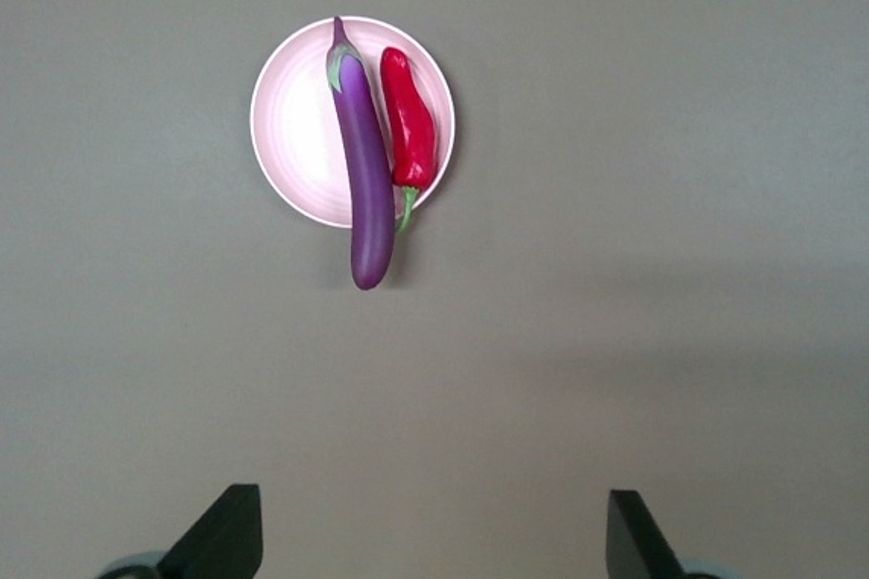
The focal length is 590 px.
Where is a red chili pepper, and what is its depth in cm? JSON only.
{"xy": [412, 123], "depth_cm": 55.0}
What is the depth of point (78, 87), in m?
0.59
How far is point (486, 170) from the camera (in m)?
0.60
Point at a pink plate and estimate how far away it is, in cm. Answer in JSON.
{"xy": [297, 142], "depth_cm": 59.0}
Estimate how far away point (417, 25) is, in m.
0.58
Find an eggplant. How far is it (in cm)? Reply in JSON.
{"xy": [368, 166], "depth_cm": 54.1}
